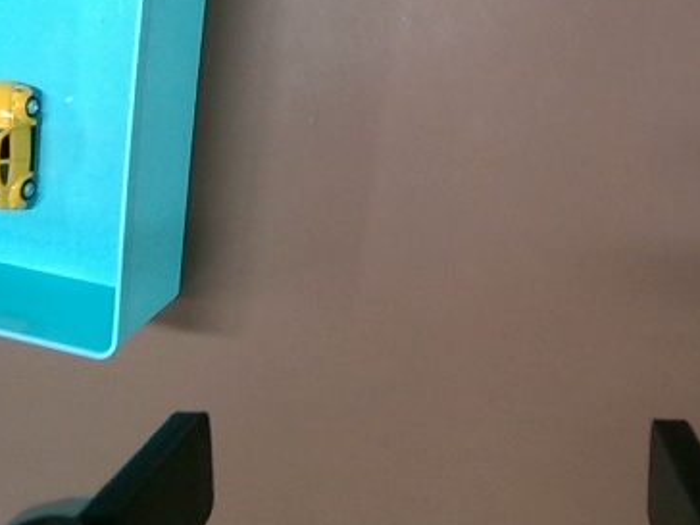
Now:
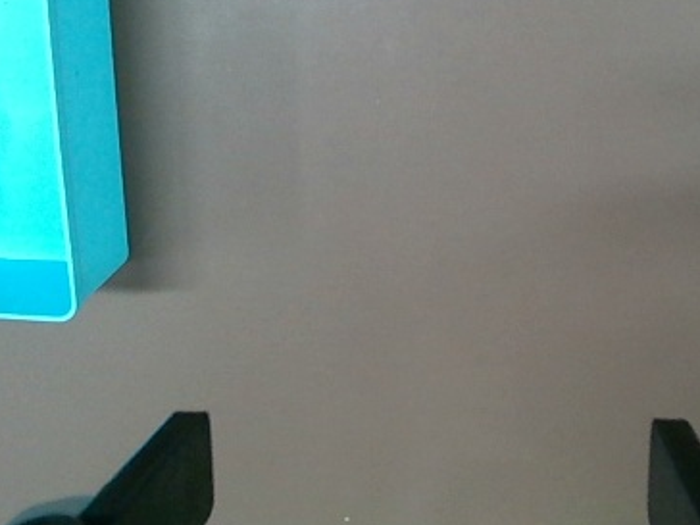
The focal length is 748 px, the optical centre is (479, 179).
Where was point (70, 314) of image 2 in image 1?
[111, 347]
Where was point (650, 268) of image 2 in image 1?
out of view
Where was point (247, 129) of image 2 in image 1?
[318, 182]
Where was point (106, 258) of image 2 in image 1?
[156, 290]
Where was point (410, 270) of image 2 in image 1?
[464, 354]
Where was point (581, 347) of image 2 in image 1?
[635, 466]
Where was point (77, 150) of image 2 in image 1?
[146, 184]
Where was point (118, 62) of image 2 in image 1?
[201, 96]
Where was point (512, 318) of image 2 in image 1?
[565, 423]
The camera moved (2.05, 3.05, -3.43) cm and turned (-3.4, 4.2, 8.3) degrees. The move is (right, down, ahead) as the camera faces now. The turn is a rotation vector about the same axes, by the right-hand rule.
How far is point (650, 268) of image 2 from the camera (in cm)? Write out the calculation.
Same point in image 1: out of view, so can't triangulate
Depth by eye ≈ 62.4 cm
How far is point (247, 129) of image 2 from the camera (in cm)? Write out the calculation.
Same point in image 1: (318, 182)
Lens distortion: small
With the camera's turn undone = (318, 182) rotated by (3.4, -4.2, -8.3) degrees = (259, 165)
Parallax in y = 165 - 129 = 36 px
Pixels from centre = 165 - 179 = -14 px
Depth = (focal length * move down - pixels from centre * move ahead) / parallax = (748 * 3.05 - (-14) * (-3.43)) / 36 = (2281.4 - 48.02) / 36 = 2233.38 / 36 = 62.0 cm
